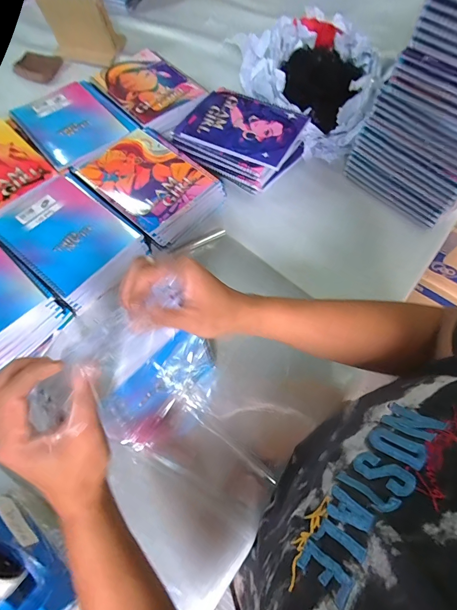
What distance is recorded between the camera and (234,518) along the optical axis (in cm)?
41.6

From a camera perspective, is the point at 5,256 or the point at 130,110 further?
the point at 130,110

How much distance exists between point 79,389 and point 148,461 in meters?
0.258

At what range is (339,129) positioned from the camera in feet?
2.169

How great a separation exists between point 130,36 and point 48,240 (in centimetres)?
74.5

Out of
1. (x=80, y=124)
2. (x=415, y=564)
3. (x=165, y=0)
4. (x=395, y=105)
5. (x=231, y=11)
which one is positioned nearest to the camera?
(x=415, y=564)

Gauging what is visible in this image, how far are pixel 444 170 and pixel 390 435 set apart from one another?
469 mm

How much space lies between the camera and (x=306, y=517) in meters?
0.240

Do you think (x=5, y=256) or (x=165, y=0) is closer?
(x=5, y=256)

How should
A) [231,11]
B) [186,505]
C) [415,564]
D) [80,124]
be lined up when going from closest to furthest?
1. [415,564]
2. [186,505]
3. [80,124]
4. [231,11]

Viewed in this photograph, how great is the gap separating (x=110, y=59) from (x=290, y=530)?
1.017m

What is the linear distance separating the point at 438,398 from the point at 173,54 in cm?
105.9

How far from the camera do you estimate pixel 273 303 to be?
1.051 feet

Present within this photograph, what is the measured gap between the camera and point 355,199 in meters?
0.646

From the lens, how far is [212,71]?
0.870 m

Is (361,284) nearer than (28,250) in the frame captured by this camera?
No

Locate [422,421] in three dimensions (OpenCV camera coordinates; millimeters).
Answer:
(132, 79, 222)

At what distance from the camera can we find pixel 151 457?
0.453m

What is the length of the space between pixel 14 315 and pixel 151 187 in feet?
0.942

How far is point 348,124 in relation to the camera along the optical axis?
65.5 cm

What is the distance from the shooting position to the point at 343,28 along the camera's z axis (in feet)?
2.352

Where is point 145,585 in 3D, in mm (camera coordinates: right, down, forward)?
(-63, 215, 253)

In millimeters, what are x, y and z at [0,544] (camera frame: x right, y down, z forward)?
(-243, 256, 356)
